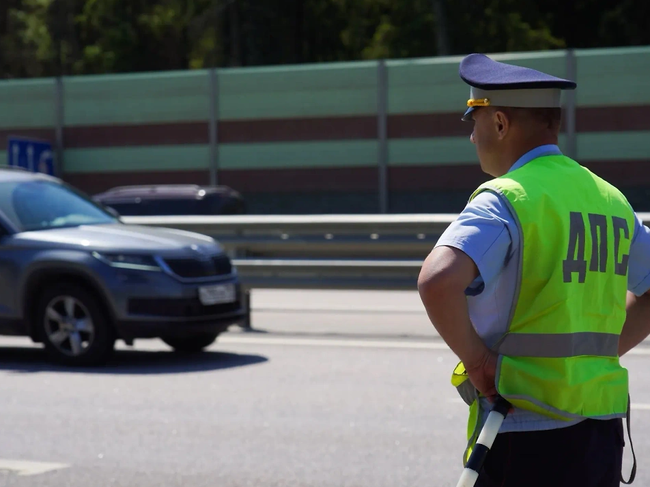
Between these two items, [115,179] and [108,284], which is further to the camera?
[115,179]

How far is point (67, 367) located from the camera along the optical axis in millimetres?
9758

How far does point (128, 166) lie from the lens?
3170 centimetres

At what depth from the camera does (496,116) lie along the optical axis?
2704 millimetres

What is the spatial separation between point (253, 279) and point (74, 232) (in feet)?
9.25

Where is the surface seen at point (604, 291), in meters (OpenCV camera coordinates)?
(0.63, 0.11, 2.71)

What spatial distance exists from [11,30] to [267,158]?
95.3 feet

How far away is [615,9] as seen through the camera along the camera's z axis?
4181cm

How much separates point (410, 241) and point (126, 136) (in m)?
20.5

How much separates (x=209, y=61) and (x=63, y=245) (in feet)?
111

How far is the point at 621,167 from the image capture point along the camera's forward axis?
88.6ft

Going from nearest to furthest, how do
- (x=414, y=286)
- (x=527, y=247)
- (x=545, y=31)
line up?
(x=527, y=247), (x=414, y=286), (x=545, y=31)

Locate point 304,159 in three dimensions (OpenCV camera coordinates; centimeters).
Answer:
(-50, -209, 2990)

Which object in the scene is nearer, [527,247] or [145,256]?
[527,247]

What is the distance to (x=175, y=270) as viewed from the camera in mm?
9792

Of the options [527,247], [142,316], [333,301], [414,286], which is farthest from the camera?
[333,301]

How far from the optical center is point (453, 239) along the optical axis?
8.39 feet

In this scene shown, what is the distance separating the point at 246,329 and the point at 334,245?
4.11 feet

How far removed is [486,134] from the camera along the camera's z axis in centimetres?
274

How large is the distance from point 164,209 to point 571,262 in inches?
769

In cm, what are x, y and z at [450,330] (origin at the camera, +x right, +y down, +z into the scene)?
(27, 19, 258)

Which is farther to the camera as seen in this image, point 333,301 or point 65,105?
point 65,105

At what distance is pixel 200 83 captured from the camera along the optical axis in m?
30.6
